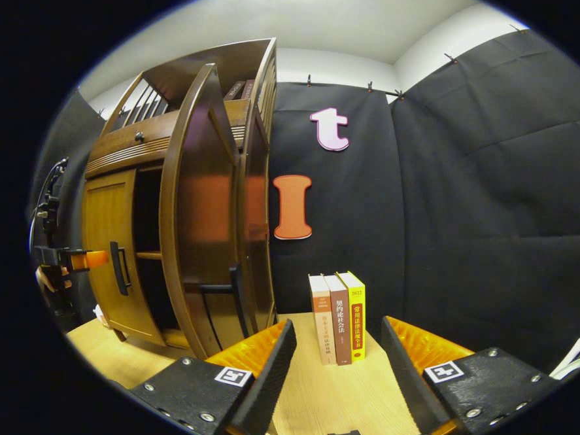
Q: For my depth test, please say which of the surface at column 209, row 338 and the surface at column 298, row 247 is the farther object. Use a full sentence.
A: Ranking the surface at column 209, row 338 and the surface at column 298, row 247 by depth, the farther comes out as the surface at column 298, row 247.
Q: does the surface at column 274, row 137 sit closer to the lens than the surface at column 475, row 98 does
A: no
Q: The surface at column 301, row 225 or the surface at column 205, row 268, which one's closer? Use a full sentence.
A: The surface at column 205, row 268 and the surface at column 301, row 225 differ in depth, and the closer of them is the surface at column 205, row 268.
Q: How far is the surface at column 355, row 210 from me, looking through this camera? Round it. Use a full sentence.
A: Seen from the camera, the surface at column 355, row 210 lies at a depth of 0.96 metres.
